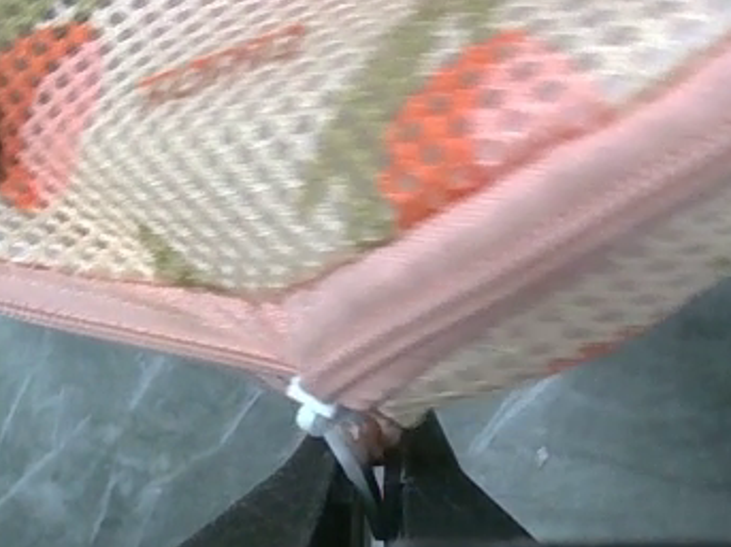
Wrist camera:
Does point column 101, row 224 or point column 593, row 50 sit farther from the camera?
point column 101, row 224

how far away is point column 101, row 224 from point column 410, row 77
(Unit: cm)
4.3

depth from camera for point column 190, row 222
(Unit: cm)
10.3

